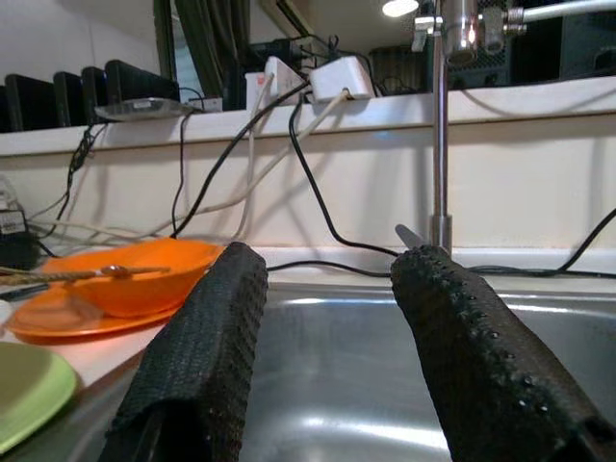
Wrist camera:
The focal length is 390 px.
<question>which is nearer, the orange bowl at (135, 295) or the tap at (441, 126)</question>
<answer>The orange bowl</answer>
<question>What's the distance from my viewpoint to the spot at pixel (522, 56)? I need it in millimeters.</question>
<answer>About 522 mm</answer>
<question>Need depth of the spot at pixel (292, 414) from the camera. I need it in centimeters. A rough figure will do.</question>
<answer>About 46 cm</answer>
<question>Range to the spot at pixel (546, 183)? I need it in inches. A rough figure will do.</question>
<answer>About 19 in</answer>
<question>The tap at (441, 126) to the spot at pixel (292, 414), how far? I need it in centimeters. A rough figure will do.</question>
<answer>About 38 cm</answer>
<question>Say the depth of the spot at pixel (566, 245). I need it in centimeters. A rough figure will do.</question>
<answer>About 48 cm</answer>
